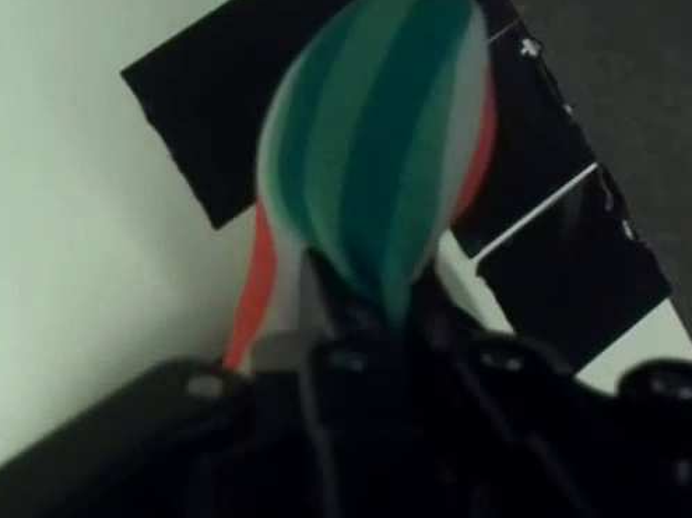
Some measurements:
Query: How far is it from the point at column 73, row 453 over to the point at column 290, row 138?
A) 15.4 cm
B) 29.2 cm
C) 8.1 cm
D) 55.6 cm
Result: C
Query: What is the depth value of the point at column 83, row 144?
A) 39.5 cm
B) 25.5 cm
Result: B
Query: Tell me how far into the scene the point at column 39, row 247 sits, measured from the camera.
A) 17.8 cm
B) 25.5 cm
Result: B
Query: Could you estimate how far the point at column 290, row 138 is from the camera?
A) 6.8 cm
B) 10.9 cm
C) 17.3 cm
Result: C
Query: Which is further off, the point at column 305, row 379 or the point at column 174, row 211?
A) the point at column 174, row 211
B) the point at column 305, row 379
Result: A
Query: Which of these two is further from the camera: the point at column 73, row 453, the point at column 315, row 342?
A) the point at column 315, row 342
B) the point at column 73, row 453
Result: A
Query: Can you estimate how far the point at column 174, row 211 is from the point at column 39, row 247?
A) 14.7 cm
B) 7.3 cm
C) 3.7 cm
Result: C
